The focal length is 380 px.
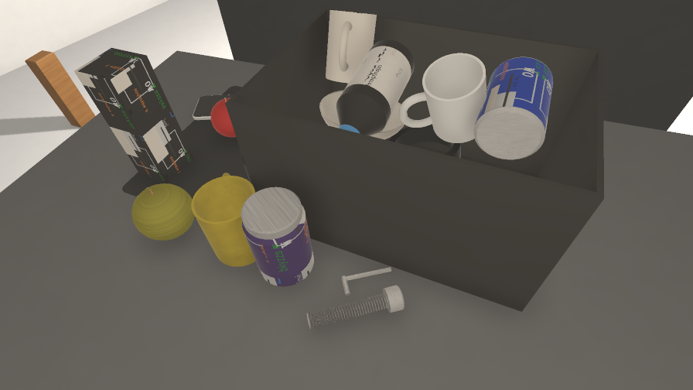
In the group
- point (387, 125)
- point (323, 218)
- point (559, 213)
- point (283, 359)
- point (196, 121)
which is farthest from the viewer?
point (196, 121)

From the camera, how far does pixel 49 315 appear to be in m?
0.503

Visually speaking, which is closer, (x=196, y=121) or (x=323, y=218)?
(x=323, y=218)

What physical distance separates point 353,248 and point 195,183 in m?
0.308

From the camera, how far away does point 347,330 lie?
1.558 feet

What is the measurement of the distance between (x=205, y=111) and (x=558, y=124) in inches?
25.08

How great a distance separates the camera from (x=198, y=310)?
1.637 ft

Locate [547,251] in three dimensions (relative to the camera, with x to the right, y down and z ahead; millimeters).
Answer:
(204, 58, 386)

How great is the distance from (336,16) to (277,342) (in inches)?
17.00

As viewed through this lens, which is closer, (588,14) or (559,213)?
(559,213)

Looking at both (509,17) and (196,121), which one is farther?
(509,17)

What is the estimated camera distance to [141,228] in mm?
529

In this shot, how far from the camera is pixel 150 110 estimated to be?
57.5 centimetres

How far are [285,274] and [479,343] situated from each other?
0.251 m

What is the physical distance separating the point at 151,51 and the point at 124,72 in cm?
207.0

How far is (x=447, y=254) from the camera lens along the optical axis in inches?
18.05

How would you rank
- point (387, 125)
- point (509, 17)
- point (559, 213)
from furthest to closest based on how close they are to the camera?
point (509, 17)
point (387, 125)
point (559, 213)

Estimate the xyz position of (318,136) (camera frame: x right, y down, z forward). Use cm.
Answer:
(-3.0, -6.2, 40.1)

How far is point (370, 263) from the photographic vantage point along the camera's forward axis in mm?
536

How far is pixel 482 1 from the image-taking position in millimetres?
846

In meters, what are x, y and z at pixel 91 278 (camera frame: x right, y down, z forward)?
(-0.360, 0.117, 0.537)

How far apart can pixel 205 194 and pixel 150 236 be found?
0.107 meters

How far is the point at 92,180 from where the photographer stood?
2.183 feet
